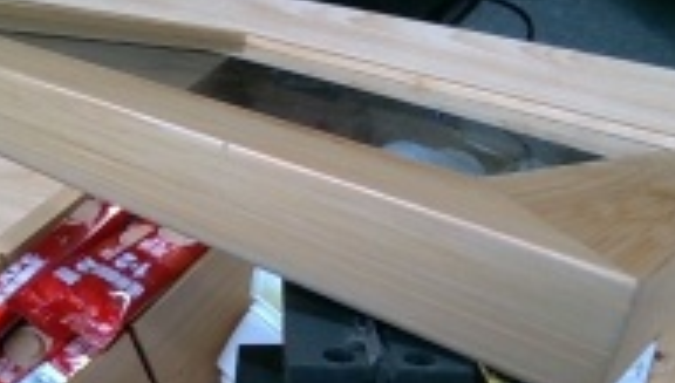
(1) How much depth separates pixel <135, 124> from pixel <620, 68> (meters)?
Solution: about 0.35m
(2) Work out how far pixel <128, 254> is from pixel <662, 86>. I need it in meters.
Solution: about 0.32m
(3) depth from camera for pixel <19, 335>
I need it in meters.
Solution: about 0.26m
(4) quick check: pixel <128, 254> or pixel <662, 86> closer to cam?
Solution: pixel <128, 254>
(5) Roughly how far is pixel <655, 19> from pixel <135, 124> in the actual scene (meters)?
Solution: about 1.84m
